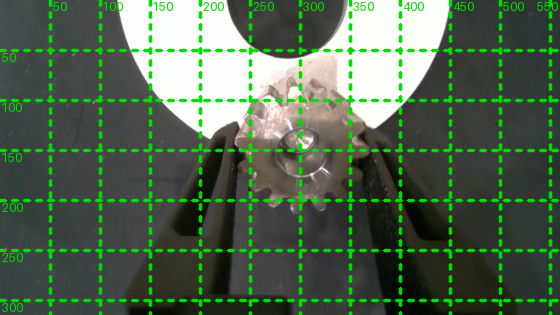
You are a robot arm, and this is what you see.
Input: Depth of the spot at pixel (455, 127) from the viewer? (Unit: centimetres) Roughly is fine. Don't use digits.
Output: seventeen centimetres
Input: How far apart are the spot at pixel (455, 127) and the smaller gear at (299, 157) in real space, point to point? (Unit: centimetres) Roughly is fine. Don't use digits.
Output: ten centimetres
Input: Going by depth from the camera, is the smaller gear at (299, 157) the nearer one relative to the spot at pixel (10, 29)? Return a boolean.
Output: true
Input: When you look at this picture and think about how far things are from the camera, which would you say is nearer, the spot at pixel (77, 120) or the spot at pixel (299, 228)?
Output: the spot at pixel (77, 120)
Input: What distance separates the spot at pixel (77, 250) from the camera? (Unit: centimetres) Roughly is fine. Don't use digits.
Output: seventeen centimetres
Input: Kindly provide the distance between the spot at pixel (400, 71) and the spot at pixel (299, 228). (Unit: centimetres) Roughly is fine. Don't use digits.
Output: nine centimetres
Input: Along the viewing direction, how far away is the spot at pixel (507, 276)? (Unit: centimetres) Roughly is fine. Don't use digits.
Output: twenty centimetres
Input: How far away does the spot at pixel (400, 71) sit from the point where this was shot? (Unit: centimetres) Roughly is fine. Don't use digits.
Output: sixteen centimetres
